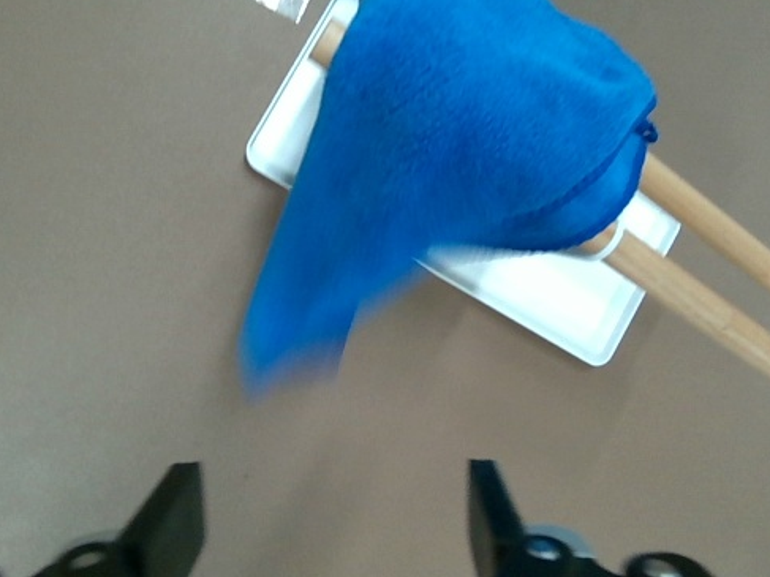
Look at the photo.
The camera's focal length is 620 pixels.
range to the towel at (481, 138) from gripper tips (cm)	10.7
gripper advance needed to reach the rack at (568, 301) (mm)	189
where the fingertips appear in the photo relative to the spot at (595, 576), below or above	above
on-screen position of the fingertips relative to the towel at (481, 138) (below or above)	below
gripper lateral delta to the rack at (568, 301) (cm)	right: 12.1
